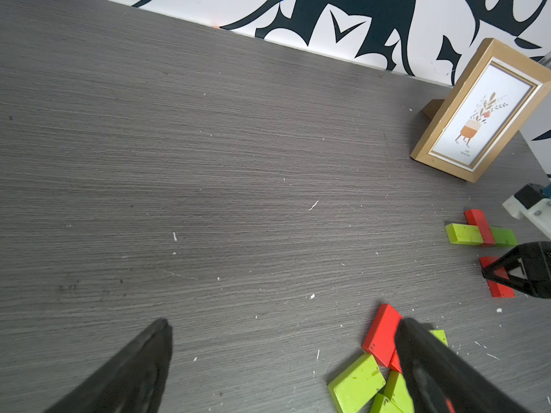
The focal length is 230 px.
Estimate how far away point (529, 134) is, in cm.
65.9
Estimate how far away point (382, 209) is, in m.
0.379
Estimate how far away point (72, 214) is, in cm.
24.8
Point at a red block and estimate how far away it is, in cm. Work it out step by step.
Pixel: (379, 342)
Endpoints: (374, 357), (395, 310)
Apparent span = sqrt((395 - 374)^2 + (357 - 310)^2) = 51 px
Physical span ≈ 6.0 cm
Depth = focal length * physical span / apparent span = 230 * 6.0 / 51 = 27.1 cm
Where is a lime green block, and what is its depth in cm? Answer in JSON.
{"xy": [358, 382], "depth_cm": 25.0}
